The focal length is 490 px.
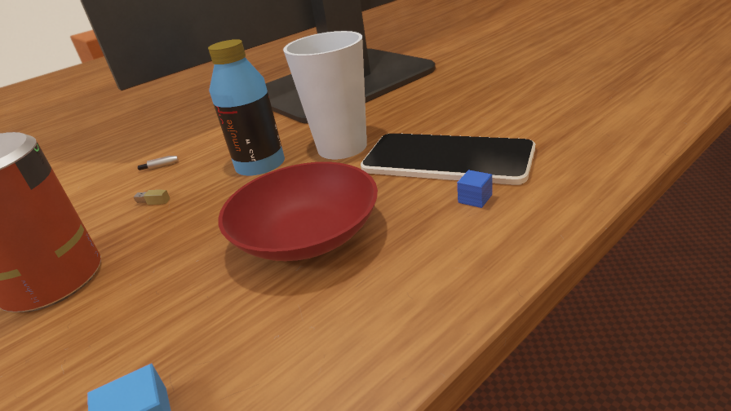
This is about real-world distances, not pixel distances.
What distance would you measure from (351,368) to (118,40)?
1.304ft

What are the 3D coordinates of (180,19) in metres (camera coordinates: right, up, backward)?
(-0.190, 0.191, -0.503)

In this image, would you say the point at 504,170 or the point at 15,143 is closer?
the point at 15,143

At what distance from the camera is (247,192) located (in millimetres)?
396

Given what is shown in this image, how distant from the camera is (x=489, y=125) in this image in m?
0.49

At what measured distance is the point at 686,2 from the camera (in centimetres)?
75.4

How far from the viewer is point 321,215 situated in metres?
0.39

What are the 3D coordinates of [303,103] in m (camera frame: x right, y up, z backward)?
(-0.058, 0.096, -0.459)

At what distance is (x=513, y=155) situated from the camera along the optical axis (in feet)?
1.38

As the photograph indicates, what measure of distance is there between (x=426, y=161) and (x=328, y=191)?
93 millimetres

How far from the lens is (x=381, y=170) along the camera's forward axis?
0.44 m

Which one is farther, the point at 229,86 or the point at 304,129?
the point at 304,129

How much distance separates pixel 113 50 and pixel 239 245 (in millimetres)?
279

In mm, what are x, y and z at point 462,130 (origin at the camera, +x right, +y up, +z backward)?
(98, 75, -494)

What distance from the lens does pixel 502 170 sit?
0.40 metres

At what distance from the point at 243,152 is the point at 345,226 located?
5.88 inches

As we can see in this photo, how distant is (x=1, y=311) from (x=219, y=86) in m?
0.24

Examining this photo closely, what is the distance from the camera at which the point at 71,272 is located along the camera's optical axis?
35.1cm

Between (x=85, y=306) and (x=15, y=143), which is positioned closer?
(x=15, y=143)

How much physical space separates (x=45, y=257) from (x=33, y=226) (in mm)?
24

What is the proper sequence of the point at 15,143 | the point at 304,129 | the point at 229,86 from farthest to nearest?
the point at 304,129 > the point at 229,86 > the point at 15,143

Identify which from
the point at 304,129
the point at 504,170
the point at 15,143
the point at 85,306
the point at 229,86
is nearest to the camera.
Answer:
the point at 15,143

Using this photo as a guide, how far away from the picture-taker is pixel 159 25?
1.616 feet
